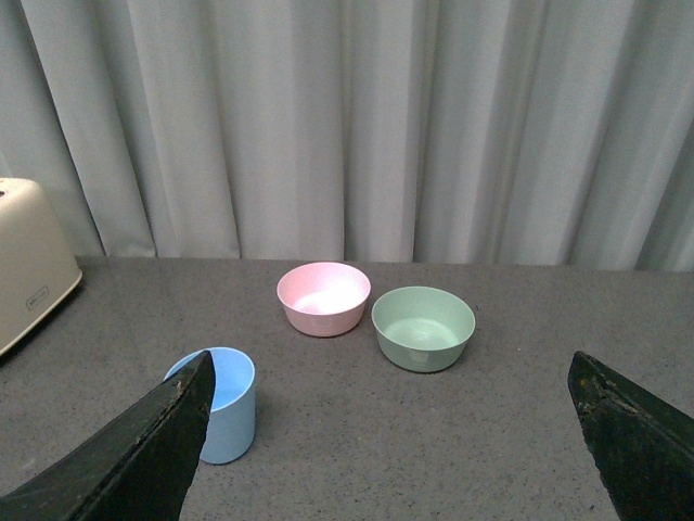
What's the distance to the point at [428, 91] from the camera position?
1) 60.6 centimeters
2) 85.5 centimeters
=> 1)
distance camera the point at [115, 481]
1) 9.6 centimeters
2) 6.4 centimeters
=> 2)
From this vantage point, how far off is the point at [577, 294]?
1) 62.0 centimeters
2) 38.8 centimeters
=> 1)
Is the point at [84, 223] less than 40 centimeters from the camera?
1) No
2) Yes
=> 1)
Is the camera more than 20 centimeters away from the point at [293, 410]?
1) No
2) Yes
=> 2)
